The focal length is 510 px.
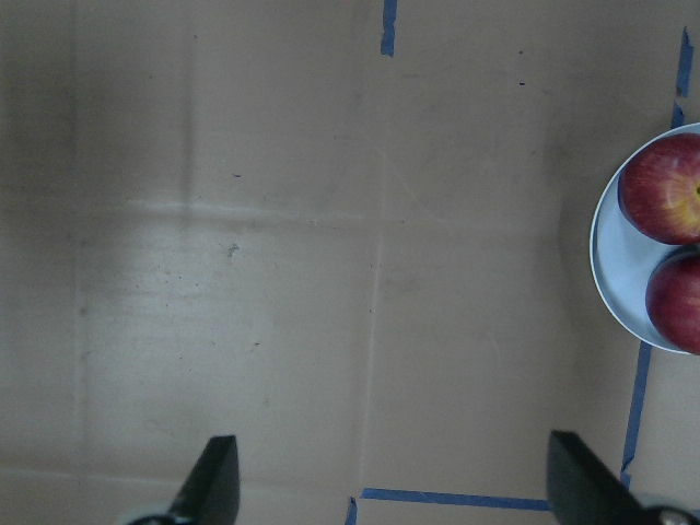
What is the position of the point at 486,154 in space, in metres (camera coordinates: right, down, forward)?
(0.109, -0.088, 0.410)

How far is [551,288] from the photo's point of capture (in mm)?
424

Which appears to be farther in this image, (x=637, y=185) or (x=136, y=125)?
(x=136, y=125)

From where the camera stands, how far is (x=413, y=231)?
1.375 ft

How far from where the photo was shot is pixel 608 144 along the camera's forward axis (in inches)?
16.05

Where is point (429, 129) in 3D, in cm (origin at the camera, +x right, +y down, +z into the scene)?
(6.3, -10.8, 40.8)

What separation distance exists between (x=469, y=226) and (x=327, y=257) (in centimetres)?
12.0

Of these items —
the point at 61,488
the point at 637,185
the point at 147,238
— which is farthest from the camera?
the point at 61,488

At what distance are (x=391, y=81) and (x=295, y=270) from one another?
0.560 feet

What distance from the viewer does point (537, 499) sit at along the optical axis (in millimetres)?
450

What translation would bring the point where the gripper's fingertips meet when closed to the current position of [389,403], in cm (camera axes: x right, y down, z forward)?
(2.1, 6.3, 27.9)

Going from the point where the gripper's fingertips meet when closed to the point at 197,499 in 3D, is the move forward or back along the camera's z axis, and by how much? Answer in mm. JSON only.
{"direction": "back", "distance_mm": 48}

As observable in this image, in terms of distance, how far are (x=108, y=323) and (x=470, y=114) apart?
348 mm

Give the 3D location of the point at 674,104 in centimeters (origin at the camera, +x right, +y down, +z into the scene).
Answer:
(25.8, -12.8, 40.3)

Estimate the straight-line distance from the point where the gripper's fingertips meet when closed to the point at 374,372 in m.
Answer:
0.278

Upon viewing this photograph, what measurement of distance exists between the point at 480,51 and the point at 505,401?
29.1 cm

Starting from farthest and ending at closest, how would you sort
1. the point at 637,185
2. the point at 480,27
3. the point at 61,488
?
the point at 61,488
the point at 480,27
the point at 637,185

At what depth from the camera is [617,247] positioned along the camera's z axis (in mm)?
411

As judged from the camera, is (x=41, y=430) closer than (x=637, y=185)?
No

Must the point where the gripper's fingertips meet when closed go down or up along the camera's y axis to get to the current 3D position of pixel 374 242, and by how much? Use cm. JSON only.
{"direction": "up", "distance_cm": 7.6}

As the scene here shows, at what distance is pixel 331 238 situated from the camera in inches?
16.56

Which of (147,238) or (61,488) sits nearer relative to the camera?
(147,238)

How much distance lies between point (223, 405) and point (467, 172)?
0.286 meters

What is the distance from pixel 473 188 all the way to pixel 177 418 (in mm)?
320

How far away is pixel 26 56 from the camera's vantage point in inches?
15.87

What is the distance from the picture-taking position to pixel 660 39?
39.6 cm

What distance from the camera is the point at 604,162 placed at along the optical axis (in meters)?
0.410
